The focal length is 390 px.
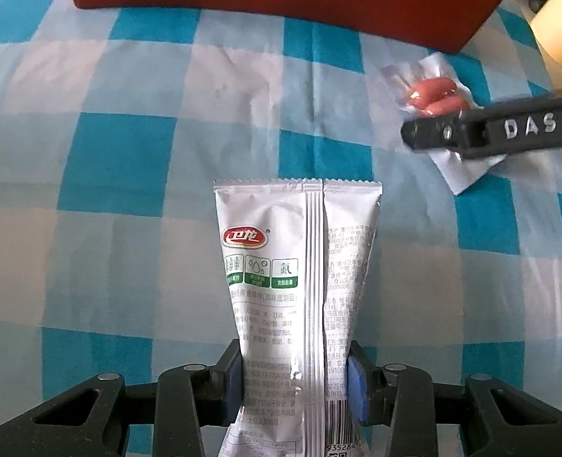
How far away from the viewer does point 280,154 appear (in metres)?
0.204

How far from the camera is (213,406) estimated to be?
3.78 inches

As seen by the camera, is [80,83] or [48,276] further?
[80,83]

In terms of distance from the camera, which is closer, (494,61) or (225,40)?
(225,40)

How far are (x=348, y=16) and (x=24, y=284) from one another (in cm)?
24.9

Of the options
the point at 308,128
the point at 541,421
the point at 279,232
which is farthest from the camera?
the point at 308,128

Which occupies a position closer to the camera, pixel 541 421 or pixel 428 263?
pixel 541 421

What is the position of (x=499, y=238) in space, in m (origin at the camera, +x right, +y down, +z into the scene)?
(0.138, 0.004, 0.224)

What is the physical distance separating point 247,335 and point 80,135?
13.5cm

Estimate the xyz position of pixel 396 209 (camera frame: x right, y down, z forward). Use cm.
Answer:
(6.3, -1.1, 21.1)

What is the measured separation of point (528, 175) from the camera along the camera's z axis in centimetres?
24.8

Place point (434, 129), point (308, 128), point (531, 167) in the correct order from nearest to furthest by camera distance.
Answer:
point (434, 129)
point (308, 128)
point (531, 167)

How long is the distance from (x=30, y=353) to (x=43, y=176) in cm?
8.6

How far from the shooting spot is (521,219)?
234 mm

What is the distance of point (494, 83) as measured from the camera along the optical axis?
27.1 centimetres

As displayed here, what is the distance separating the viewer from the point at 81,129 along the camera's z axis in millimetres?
184

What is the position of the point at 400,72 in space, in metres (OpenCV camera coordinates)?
(0.080, -0.108, 0.247)

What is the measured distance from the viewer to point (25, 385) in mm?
142

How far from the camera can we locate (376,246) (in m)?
0.201

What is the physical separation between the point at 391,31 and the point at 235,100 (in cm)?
13.1

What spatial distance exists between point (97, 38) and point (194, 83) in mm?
74

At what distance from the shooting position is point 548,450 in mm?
52

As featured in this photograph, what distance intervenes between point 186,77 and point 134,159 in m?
0.058
